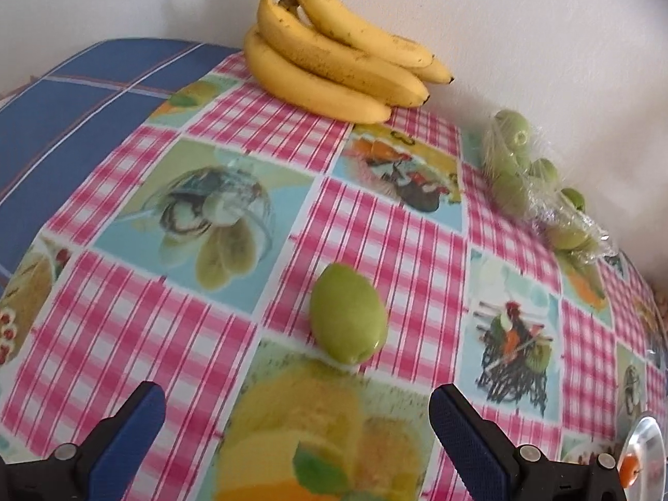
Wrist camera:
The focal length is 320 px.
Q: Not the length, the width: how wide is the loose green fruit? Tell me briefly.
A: Probably around 0.045 m.
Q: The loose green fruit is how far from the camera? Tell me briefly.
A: Roughly 0.146 m.
